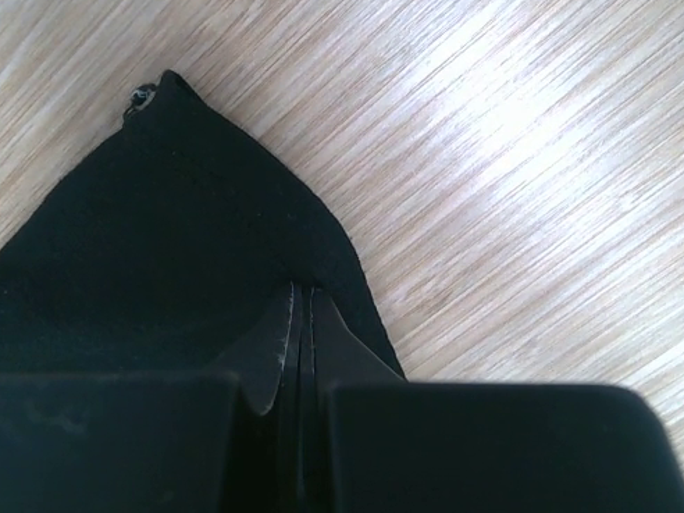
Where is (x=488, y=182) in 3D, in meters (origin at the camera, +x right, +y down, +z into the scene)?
(0.040, -0.020, 0.152)

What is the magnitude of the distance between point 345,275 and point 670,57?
102 mm

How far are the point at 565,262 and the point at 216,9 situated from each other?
119mm

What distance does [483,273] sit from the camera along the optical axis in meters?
0.16

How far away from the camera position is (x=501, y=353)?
0.570ft

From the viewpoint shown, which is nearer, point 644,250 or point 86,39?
point 86,39

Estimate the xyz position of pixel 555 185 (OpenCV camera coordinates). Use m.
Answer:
(0.059, -0.020, 0.153)

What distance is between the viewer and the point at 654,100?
5.73 inches

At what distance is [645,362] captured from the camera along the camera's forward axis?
0.585ft

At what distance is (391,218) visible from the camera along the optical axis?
0.15 meters

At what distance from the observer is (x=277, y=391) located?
0.08 m

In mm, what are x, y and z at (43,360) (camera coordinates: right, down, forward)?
(-91, 32, 161)

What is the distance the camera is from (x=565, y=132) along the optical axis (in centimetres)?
14.7

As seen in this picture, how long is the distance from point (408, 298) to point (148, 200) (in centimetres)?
8.0

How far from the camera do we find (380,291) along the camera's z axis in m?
0.16

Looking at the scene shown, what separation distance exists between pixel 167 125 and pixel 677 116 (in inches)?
5.29

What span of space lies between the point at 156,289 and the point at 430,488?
0.442ft

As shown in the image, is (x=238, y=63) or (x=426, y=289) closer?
(x=238, y=63)

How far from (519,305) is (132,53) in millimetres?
130

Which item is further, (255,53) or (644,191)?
(644,191)

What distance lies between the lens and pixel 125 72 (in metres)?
0.14
